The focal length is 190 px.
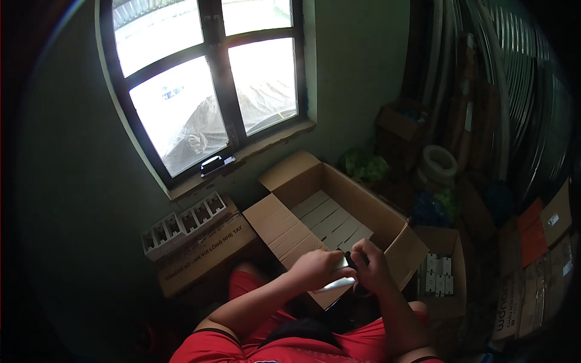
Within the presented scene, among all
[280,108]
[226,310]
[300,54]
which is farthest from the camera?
[280,108]

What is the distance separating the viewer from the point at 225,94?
639 mm

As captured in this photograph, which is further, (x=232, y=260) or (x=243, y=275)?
(x=232, y=260)

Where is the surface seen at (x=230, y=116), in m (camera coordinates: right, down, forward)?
(-0.301, -0.301, 0.716)

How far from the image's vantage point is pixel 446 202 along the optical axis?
0.947 meters

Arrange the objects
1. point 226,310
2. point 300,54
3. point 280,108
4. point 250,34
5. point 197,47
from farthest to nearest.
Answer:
point 280,108 > point 300,54 > point 250,34 > point 197,47 > point 226,310

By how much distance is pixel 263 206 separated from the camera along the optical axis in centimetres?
71.5

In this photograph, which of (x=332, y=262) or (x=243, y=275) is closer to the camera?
(x=332, y=262)

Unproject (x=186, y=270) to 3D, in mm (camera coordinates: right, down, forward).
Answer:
(-437, 322, 564)

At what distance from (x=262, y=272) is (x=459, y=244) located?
96.8 cm

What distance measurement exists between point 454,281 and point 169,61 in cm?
156.9

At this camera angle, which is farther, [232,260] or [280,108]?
[280,108]

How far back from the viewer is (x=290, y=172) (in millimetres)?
847

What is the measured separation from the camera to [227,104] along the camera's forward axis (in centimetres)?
67.6

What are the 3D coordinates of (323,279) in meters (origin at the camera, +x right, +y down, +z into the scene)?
(0.047, 0.192, 0.346)

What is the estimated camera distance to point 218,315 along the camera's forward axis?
0.993 feet

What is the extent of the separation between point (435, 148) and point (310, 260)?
164.5cm

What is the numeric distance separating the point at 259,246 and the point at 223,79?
67.8cm

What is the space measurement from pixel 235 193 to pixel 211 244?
266 mm

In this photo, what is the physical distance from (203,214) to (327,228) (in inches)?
21.77

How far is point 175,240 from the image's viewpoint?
60.9cm

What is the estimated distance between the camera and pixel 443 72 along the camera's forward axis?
134.9 centimetres

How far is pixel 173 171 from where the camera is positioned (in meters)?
0.675
